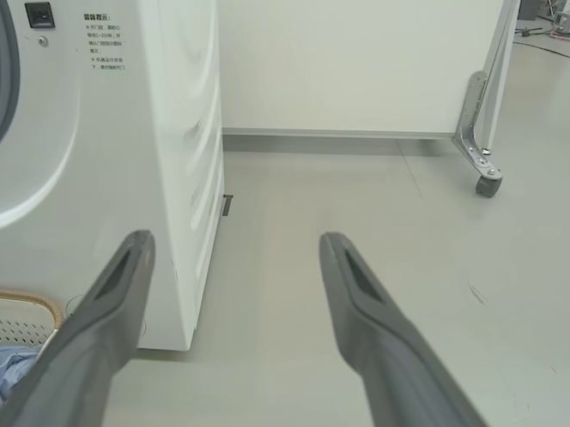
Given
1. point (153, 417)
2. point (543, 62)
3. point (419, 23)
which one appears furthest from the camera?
point (543, 62)

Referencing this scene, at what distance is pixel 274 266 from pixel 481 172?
0.514m

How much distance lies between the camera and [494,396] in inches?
23.33

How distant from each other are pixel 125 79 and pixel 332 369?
1.530 feet

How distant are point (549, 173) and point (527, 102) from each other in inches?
19.49

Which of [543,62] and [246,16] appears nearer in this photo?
[246,16]

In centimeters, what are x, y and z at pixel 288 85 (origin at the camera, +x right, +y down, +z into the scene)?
(0.4, -29.4, 96.9)

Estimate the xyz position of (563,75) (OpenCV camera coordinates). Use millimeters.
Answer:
(1049, -529, 1737)

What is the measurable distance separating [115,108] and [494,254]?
73.0 cm

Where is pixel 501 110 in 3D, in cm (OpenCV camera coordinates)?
(66.6, -32.4, 141.0)

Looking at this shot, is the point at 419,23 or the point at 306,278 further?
the point at 419,23

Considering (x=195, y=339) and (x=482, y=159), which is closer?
(x=195, y=339)

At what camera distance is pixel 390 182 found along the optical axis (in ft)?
3.368

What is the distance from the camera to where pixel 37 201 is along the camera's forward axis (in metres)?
0.412

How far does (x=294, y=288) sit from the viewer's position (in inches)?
28.50

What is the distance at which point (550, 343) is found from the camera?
2.204 feet

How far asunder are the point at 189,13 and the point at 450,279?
23.56 inches

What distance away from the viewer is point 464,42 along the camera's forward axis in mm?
954

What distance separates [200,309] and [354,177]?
52.7cm

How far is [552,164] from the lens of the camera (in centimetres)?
113.2

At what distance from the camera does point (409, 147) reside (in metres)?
1.174

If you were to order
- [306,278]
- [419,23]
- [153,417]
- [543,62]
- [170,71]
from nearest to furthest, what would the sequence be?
[170,71]
[153,417]
[306,278]
[419,23]
[543,62]

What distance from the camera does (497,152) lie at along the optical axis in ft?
3.865
